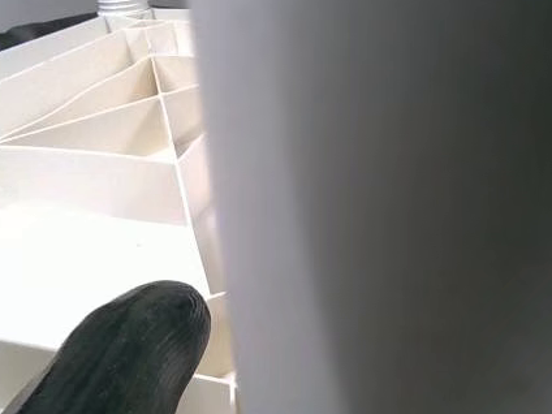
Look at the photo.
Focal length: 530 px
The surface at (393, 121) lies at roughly 3.1 inches from the camera.
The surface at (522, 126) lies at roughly 2.7 inches from the camera.
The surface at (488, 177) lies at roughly 2.8 inches from the camera.
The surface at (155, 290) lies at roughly 4.4 inches from the camera.
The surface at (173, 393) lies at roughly 3.5 inches from the camera.
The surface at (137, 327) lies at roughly 2.9 inches from the camera.
